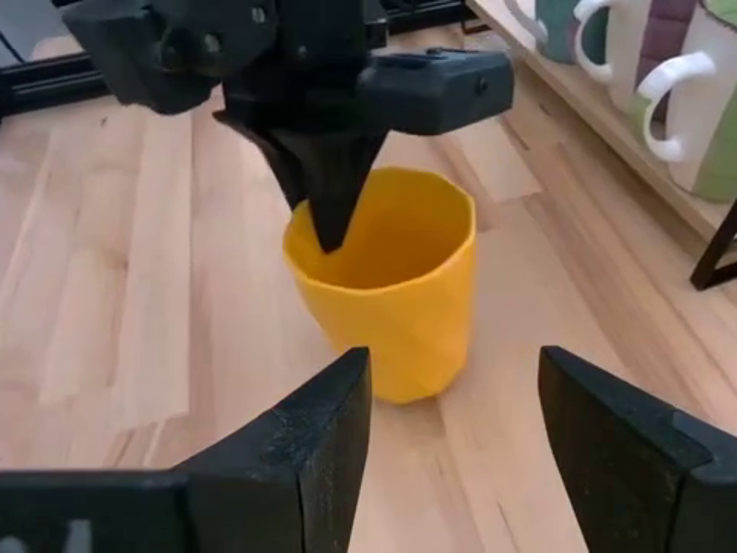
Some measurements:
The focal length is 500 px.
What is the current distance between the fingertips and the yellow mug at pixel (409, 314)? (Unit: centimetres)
10.3
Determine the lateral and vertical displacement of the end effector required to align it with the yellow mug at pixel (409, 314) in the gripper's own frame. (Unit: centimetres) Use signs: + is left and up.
(1.3, -3.3)
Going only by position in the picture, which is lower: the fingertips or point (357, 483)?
point (357, 483)
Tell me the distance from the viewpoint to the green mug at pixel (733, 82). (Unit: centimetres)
24.2
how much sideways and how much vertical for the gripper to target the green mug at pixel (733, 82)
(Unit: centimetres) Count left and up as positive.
(-14.6, 6.1)
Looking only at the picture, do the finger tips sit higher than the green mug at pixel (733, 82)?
no
